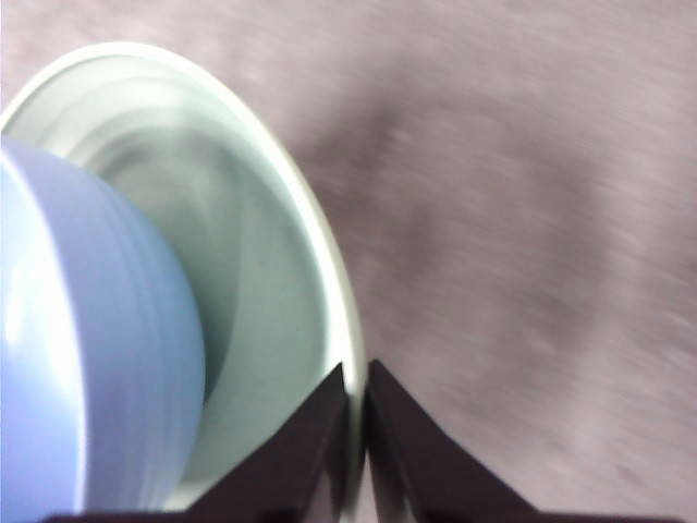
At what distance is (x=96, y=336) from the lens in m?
0.099

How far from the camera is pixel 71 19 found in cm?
48.8

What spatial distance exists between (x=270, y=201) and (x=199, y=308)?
0.043 meters

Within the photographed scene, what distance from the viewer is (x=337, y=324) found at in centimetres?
11.8

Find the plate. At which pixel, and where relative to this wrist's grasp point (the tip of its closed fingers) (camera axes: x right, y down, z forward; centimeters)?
[273,295], offset (-2.5, -1.9, 1.8)

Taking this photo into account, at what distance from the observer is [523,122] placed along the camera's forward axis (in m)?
0.234

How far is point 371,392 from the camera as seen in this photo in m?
0.104

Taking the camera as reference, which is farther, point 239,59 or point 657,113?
point 239,59

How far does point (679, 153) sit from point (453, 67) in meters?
0.116

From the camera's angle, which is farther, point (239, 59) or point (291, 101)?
point (239, 59)

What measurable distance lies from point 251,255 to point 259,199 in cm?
1.7

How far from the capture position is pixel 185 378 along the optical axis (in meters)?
0.125

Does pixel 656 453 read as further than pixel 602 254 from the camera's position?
No

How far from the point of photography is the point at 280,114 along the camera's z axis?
12.47 inches

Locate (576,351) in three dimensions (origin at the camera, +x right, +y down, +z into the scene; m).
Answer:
(0.089, 0.037, 0.199)

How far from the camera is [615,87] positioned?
218 millimetres

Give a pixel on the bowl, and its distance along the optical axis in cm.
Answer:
(88,361), 9.6 cm

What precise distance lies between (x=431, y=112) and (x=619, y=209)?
10.6 cm

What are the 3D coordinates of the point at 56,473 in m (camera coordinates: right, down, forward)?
(-0.098, 0.070, 0.160)
